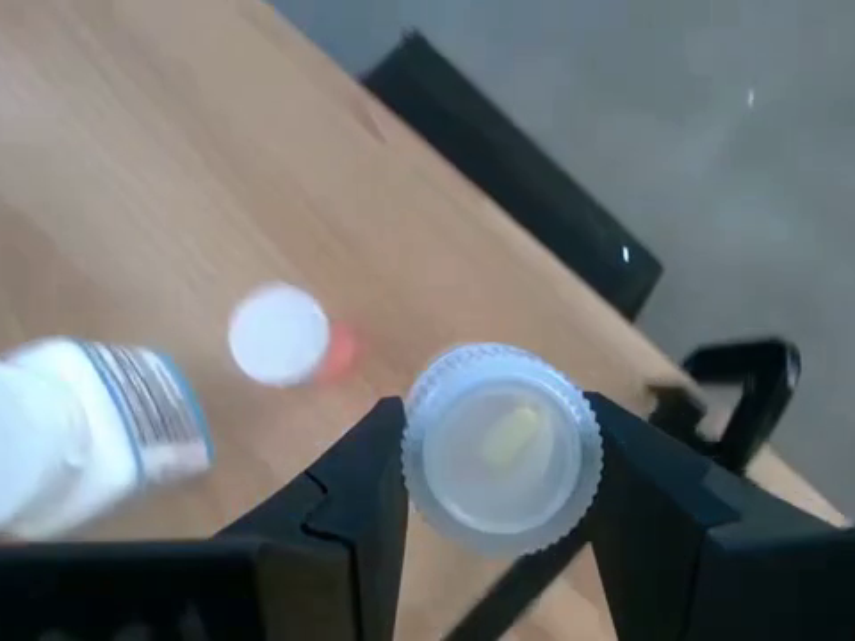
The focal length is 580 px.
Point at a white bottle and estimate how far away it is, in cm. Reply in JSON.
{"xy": [32, 433], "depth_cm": 12.9}
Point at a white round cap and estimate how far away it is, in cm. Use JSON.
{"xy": [501, 435], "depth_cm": 9.4}
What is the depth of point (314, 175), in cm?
22.1
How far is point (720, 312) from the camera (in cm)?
119.1
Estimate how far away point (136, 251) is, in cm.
21.9
